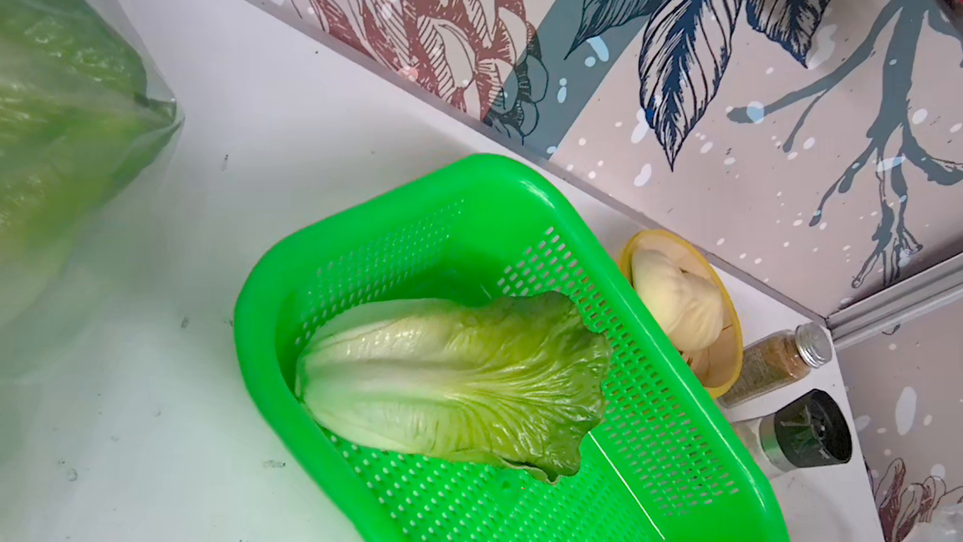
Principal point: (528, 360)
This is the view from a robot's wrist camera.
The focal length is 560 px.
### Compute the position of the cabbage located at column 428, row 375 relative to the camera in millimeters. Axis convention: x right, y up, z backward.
(-54, -10, -305)

